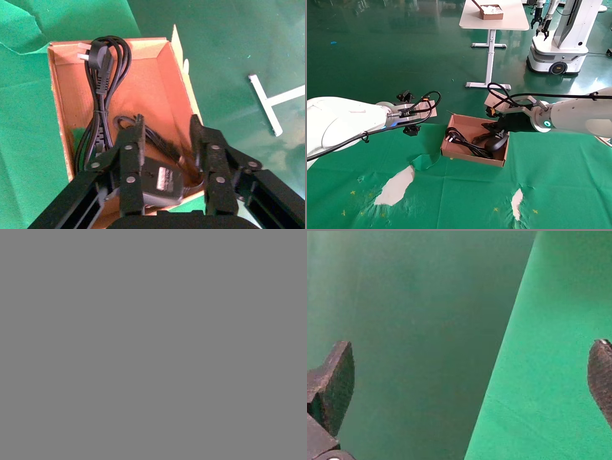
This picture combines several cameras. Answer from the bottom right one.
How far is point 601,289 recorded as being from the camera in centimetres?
29.8

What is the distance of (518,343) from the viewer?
0.366m

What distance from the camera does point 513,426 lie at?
1.284 feet

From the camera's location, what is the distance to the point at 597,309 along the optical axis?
0.996 ft

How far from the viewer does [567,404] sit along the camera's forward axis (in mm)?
340

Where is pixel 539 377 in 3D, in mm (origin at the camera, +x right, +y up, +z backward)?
(76, -30, -356)

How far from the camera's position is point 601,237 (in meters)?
0.289

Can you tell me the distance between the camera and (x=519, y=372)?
37.1 cm

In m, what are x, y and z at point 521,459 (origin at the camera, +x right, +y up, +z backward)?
(0.065, -0.120, -0.392)

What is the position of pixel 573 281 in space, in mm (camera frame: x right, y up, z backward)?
(97, 54, -312)

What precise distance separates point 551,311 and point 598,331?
0.047 metres

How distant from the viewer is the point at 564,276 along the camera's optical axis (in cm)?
31.8

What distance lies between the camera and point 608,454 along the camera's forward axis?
321mm
